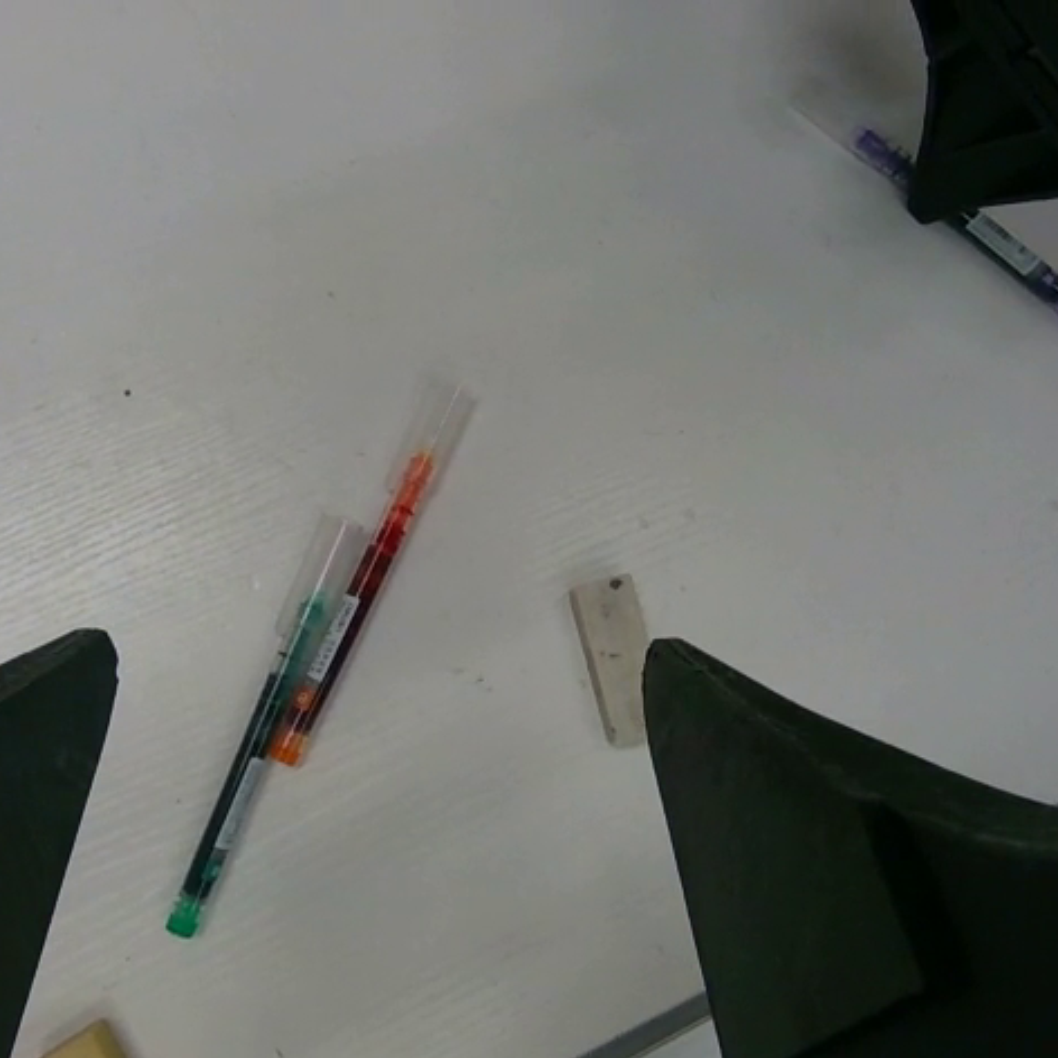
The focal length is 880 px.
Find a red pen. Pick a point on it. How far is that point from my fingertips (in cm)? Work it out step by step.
Where the fingertips would meet: at (374, 651), depth: about 14.9 cm
Red pen: at (442, 415), depth: about 31.0 cm
Ahead = object depth - fingertip depth = 31.0 - 14.9 = 16.1 cm
Right of the fingertips: about 1.8 cm
Down from the fingertips: about -6.5 cm
Straight-line distance = sqrt(ahead^2 + right^2 + down^2) = sqrt(16.1^2 + 1.8^2 + (-6.5)^2) = 17.5 cm
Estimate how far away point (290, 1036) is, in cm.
27.0
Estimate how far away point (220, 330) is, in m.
0.310
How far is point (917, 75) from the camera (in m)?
0.350
